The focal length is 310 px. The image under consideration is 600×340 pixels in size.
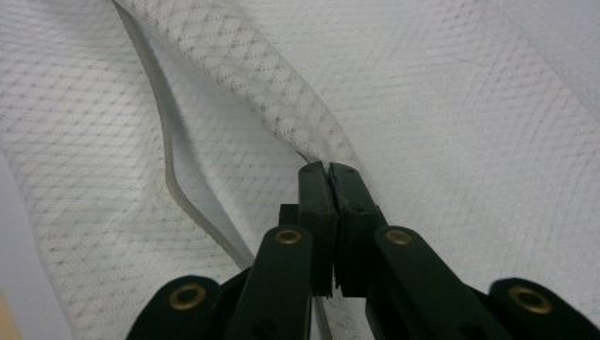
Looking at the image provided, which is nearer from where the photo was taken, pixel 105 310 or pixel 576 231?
pixel 105 310

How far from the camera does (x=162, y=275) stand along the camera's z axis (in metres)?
0.145

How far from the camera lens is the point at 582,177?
0.581ft

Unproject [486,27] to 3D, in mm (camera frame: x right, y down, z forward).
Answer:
(119, -91, 195)

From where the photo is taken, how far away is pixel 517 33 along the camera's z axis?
0.641 ft

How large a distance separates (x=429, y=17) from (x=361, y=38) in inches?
1.89

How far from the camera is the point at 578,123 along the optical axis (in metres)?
0.184

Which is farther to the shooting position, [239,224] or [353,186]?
[239,224]

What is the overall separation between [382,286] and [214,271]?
102 mm

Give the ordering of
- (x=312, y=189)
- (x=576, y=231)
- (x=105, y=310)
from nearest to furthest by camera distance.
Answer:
1. (x=312, y=189)
2. (x=105, y=310)
3. (x=576, y=231)

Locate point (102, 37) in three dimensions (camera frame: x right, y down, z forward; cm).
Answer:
(-11.1, -7.4, 17.2)

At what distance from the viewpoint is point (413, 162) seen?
17.4cm

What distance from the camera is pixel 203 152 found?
16.3cm

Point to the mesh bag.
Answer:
[459,106]

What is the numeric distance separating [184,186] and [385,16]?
160 millimetres

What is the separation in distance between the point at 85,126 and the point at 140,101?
0.030m

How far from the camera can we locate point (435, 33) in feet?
0.637

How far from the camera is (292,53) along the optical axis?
184 millimetres
